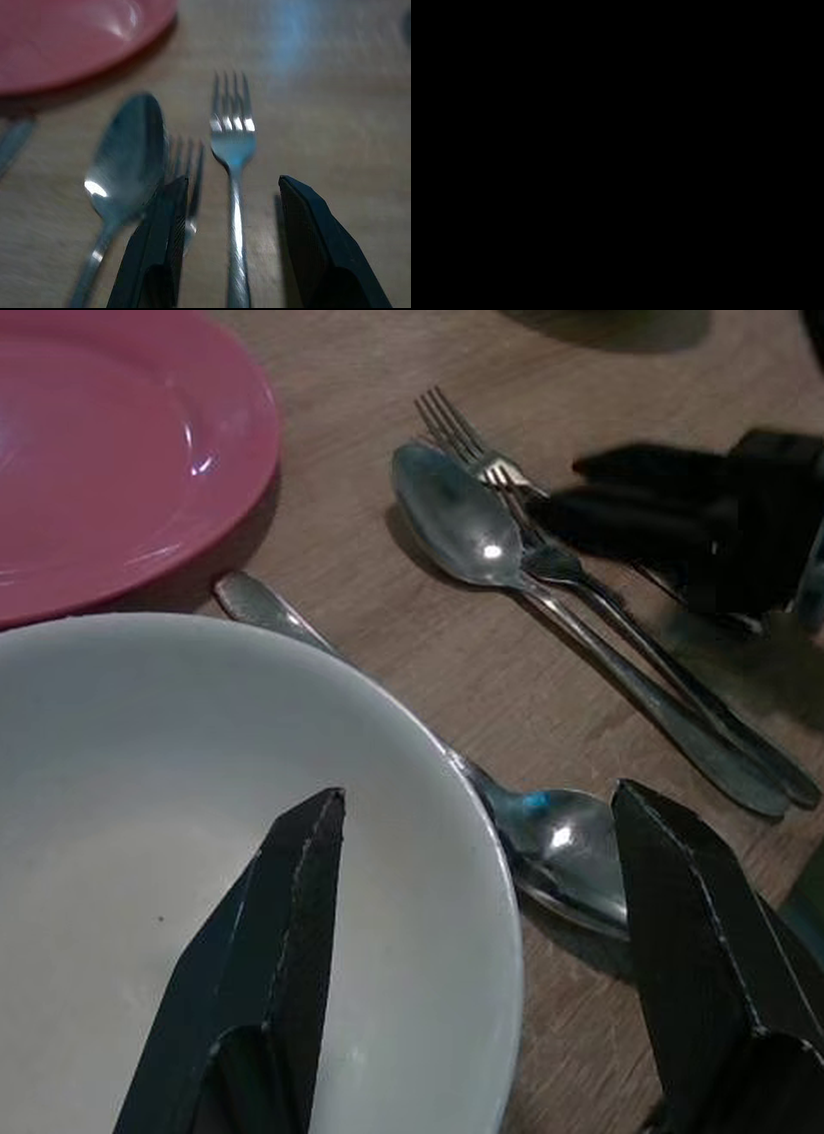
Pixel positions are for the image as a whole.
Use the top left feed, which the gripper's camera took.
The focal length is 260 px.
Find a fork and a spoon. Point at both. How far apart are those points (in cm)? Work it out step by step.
Fork: pixel (232, 138), depth ≈ 12.9 cm
Spoon: pixel (125, 160), depth ≈ 11.6 cm
Difference in the image plane ≈ 5.0 cm
Depth difference = 12.9 − 11.6 = 1.3 cm
Total distance = √(difference in the image plane² + depth difference²) = √(5.0² + 1.3²) = 5.2 cm
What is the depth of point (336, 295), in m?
0.068
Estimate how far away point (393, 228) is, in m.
0.103
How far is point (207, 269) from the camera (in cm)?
9.6
